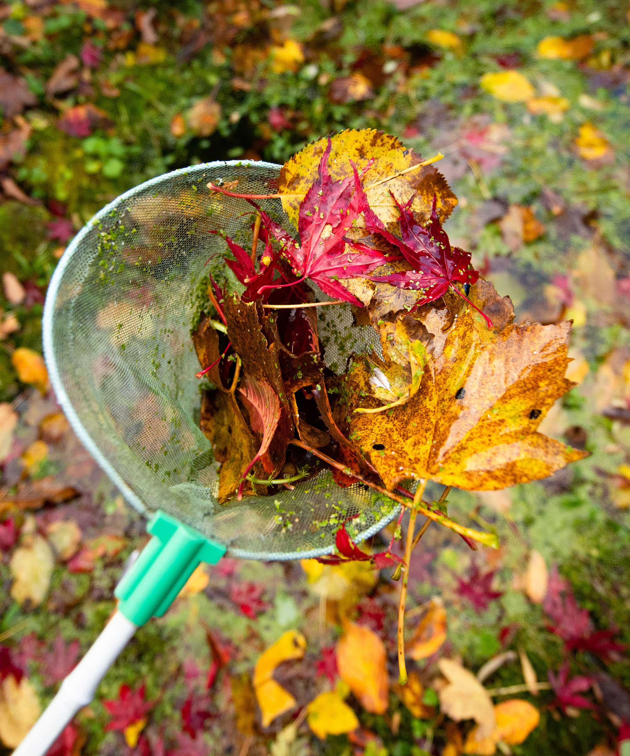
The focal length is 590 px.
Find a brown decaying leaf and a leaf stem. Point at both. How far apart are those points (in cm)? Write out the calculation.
Brown decaying leaf: at (470, 402), depth ≈ 27.7 cm
Leaf stem: at (405, 581), depth ≈ 25.5 cm
Gap in the image plane ≈ 8.4 cm
Depth gap = 27.7 - 25.5 = 2.2 cm
Total distance = sqrt(gap in the image plane^2 + depth gap^2) = sqrt(8.4^2 + 2.2^2) = 8.7 cm
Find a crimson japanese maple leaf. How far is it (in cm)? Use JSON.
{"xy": [423, 256], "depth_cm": 29.5}
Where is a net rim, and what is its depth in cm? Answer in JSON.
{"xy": [72, 410], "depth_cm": 27.4}
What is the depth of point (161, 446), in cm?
34.6
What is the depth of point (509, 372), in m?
0.268
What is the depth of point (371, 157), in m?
0.300
